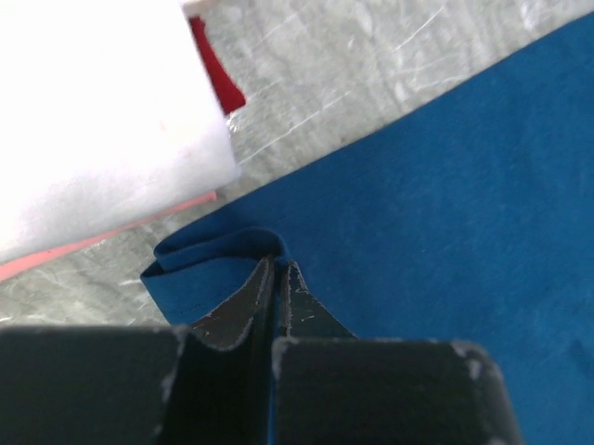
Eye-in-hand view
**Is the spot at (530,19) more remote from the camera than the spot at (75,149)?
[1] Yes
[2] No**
1

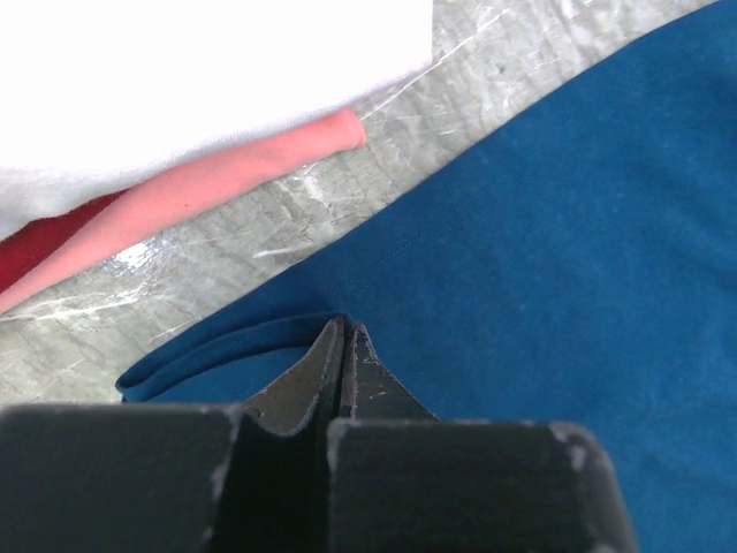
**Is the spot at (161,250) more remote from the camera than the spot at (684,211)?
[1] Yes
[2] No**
2

